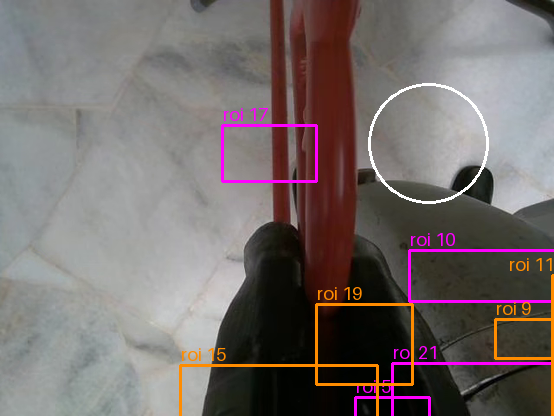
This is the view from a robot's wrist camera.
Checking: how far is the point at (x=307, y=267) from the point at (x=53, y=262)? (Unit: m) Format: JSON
{"estimate_m": 0.769}
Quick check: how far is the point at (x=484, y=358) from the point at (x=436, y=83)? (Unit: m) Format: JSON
{"estimate_m": 0.591}
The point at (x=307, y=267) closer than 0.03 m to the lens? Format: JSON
{"estimate": false}
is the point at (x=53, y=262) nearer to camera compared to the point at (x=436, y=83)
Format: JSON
{"estimate": false}
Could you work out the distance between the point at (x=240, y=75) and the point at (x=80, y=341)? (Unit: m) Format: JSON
{"estimate_m": 0.606}
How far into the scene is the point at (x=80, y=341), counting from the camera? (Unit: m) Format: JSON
{"estimate_m": 0.706}
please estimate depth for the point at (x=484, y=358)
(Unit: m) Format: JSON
{"estimate_m": 0.094}
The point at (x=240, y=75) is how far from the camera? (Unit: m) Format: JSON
{"estimate_m": 0.610}
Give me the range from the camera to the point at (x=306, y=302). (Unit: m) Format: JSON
{"estimate_m": 0.063}
